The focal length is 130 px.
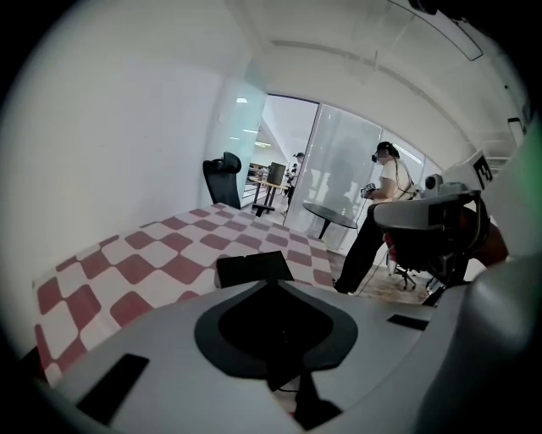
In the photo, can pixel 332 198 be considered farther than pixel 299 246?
Yes

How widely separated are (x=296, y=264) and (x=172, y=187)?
1098mm

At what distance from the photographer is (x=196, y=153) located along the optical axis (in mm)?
998

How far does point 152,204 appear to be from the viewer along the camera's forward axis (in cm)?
74.4

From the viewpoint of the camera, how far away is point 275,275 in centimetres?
19.4

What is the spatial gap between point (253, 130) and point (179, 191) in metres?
1.46

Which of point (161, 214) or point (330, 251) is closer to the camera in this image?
point (161, 214)

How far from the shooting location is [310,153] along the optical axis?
1.78 meters

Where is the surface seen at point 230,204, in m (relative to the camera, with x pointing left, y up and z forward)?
(0.363, 0.129, 1.139)

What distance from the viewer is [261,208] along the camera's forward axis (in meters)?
1.33

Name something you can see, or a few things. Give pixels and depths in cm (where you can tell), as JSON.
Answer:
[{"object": "black office chair", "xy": [223, 179], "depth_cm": 102.0}, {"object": "standing person", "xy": [364, 247]}]

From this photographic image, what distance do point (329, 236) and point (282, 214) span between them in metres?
1.43

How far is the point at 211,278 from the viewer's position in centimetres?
24.4

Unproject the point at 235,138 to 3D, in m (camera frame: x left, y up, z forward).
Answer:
(0.440, 1.025, 1.450)

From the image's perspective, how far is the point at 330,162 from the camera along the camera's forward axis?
1760mm

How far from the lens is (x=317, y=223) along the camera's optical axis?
2.12m

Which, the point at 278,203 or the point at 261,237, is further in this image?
the point at 278,203

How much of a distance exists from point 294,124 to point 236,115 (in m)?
1.50
